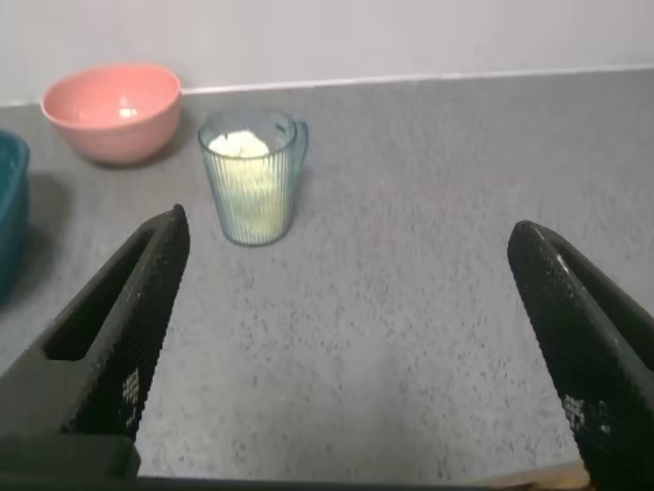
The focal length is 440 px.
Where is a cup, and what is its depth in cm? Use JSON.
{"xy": [247, 180], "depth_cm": 36.4}
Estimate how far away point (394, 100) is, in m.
0.64
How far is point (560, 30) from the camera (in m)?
0.67
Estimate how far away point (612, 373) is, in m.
0.08
